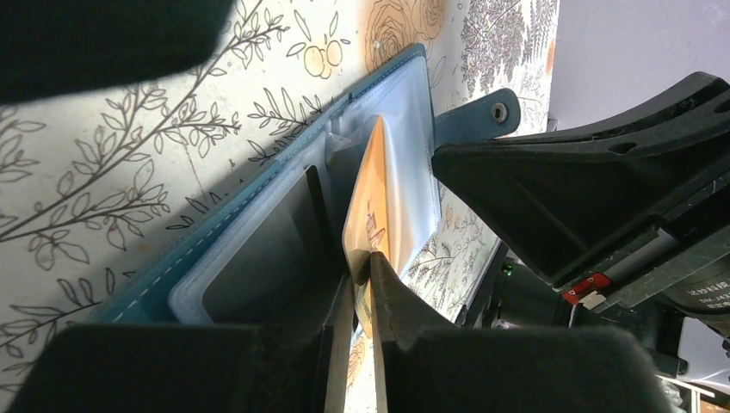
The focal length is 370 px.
Q1. How much is the distance from the spot at pixel (527, 164) to the spot at pixel (682, 321)? Report lengths in cm. Tell me briefly.
A1. Best guess: 25.1 centimeters.

Q2. How much is the distance from the spot at pixel (475, 65) to the spot at pixel (161, 189)? Report lengths in cm. Tell me briefly.
A2. Best guess: 20.8 centimeters.

Q3. How much is the distance from the spot at pixel (190, 286) to the spot at pixel (504, 214)? Report lengths in cm. Tell me briefly.
A3. Best guess: 14.3 centimeters.

Q4. Is the gap between the camera and the spot at pixel (504, 214) smaller than 37 centimeters?
A4. Yes.

